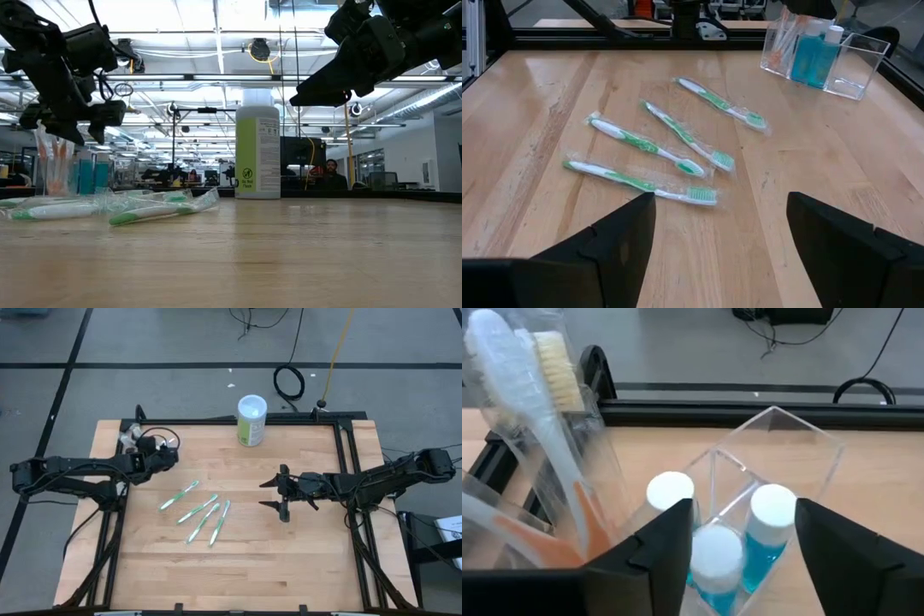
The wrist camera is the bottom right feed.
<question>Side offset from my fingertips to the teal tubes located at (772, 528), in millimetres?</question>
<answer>14 millimetres to the right.</answer>
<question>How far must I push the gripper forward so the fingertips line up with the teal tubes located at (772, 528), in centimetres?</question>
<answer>1.4 centimetres.</answer>
